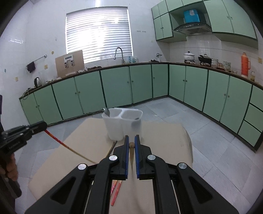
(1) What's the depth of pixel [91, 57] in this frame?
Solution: Maybe 69.3 in.
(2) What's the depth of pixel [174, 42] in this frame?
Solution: Maybe 78.4 in.
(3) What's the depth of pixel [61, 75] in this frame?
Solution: Maybe 55.4 in.
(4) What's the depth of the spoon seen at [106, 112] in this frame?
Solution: Maybe 15.7 in.
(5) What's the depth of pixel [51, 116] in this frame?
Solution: Maybe 55.8 in.
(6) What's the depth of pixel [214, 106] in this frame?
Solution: Maybe 43.6 in.
